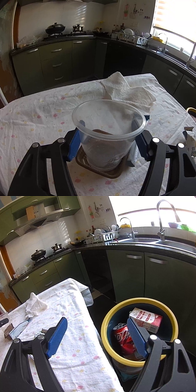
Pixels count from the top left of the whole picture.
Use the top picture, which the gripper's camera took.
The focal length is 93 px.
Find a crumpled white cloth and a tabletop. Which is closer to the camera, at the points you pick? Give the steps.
Crumpled white cloth: at (127, 91), depth ≈ 26.7 cm
Tabletop: at (32, 114), depth ≈ 16.0 cm
Comparison: 16.0 < 26.7
Closer: tabletop
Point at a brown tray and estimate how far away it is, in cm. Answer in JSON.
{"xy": [110, 174], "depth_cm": 9.6}
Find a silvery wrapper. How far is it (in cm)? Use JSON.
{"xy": [133, 153], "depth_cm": 12.2}
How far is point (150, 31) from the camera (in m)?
1.021
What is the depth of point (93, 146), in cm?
8.3
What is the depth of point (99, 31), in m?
1.267
